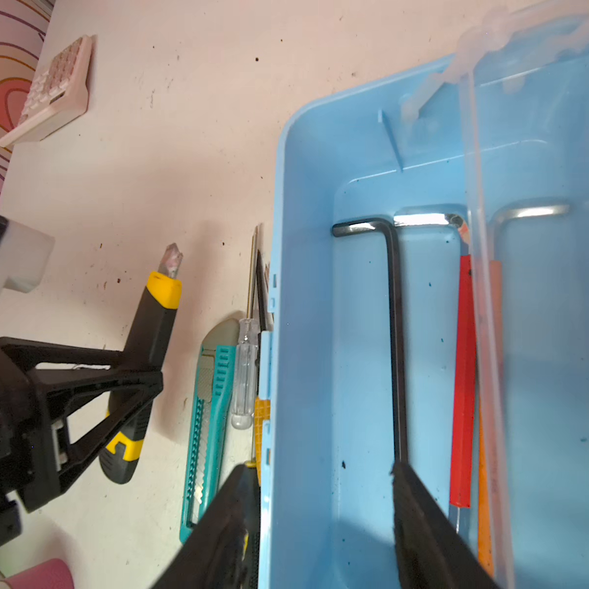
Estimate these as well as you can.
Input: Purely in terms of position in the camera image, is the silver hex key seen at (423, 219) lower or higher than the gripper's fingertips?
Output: higher
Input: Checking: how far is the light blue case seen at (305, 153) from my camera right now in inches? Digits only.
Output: 7.8
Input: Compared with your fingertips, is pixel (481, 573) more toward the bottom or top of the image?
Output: bottom
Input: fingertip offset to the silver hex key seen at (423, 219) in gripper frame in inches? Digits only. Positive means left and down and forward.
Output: -2.8, -1.2, +5.8
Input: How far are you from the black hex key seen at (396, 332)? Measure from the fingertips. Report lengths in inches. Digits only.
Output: 4.9
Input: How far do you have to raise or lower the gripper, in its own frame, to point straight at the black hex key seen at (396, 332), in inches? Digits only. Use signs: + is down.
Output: +1.0
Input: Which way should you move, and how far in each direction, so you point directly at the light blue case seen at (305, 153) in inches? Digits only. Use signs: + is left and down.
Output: +0.1, -2.7
